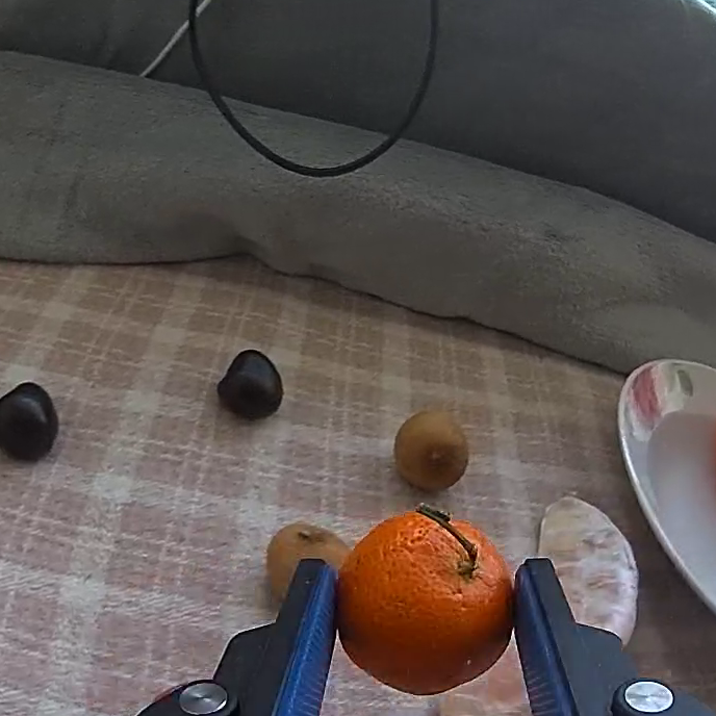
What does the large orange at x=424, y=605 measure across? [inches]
1.3 inches
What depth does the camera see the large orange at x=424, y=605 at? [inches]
4.3 inches
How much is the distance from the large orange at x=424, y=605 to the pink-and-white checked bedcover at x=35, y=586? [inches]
4.8 inches
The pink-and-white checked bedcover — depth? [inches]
6.1 inches
